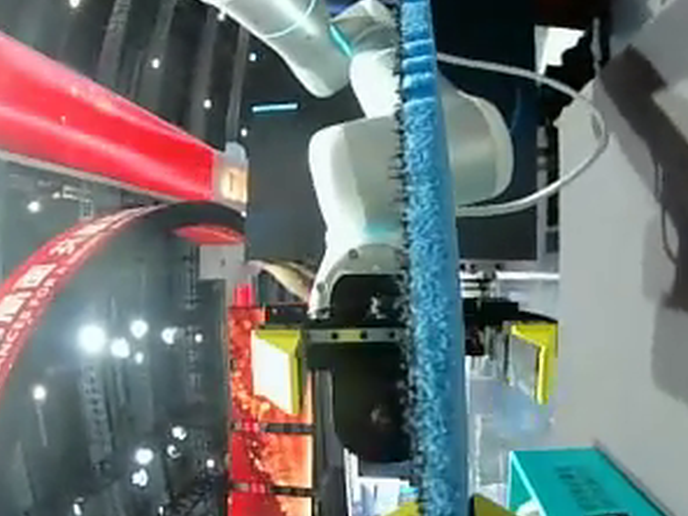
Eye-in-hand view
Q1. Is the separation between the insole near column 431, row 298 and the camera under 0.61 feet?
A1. Yes

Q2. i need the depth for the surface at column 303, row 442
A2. About 23.3 feet

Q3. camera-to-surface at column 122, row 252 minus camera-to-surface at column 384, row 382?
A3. About 17.1 feet

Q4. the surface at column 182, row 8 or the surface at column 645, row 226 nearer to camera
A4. The surface at column 645, row 226

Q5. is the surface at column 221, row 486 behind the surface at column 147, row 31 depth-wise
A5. Yes

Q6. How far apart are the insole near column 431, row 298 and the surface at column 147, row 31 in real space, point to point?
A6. About 23.5 feet

